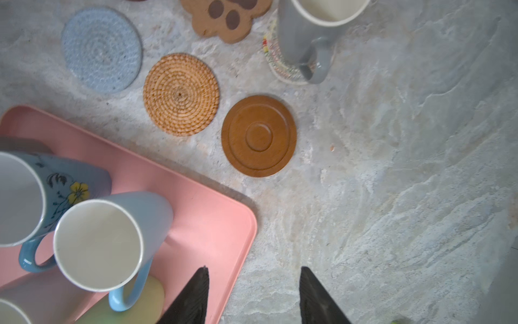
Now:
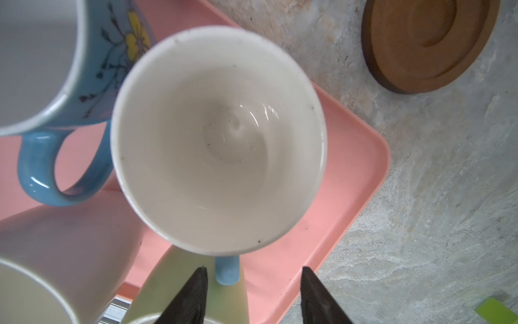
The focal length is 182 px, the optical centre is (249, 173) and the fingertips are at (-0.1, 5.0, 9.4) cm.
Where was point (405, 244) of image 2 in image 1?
[297, 278]
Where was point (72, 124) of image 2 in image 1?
[42, 235]
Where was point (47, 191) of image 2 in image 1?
[31, 265]
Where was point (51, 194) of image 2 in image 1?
[33, 267]
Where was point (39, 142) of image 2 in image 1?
[30, 243]
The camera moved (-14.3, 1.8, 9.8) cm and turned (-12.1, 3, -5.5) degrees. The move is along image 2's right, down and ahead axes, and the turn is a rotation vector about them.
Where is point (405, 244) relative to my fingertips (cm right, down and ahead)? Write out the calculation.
Match in image 1: (297, 278)
Lens distortion: small
Corrected for the turn = (297, 278) rotated by (12.1, -3, 5.5) degrees = (276, 234)
Disparity in x = 276 - 405 = -129 px
Pixels from centre = 276 - 249 = 27 px
Depth = (focal length × move right - pixels from centre × move ahead) / disparity = (182 × (-14.3) - 27 × 9.8) / (-129) = (-2602.6 - 264.6) / (-129) = -2867.2 / (-129) = 22.2 cm
Right of the camera ≈ 19.1 cm
Down from the camera ≈ 8.0 cm
From the fingertips = (right, down, depth) - fingertips = (19.1, 8.0, 22.2) - (-0.1, 5.0, 9.4) = (19.2, 3.0, 12.8) cm
Between the fingers? no
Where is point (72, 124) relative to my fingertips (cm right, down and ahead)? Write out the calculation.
Match in image 1: (42, 235)
Lens distortion: small, but non-square pixels can throw off triangulation
Depth by eye ≈ 7.7 cm
Right of the camera = (x - centre x) × depth / focal length = (72 - 249) × 7.7 / 182 = -7.5 cm
Down from the camera = (y - centre y) × depth / focal length = (124 - 173) × 7.7 / 182 = -2.1 cm
From the fingertips = (right, down, depth) - fingertips = (-7.5, -2.1, 7.7) - (-0.1, 5.0, 9.4) = (-7.4, -7.1, -1.7) cm
Between the fingers? no
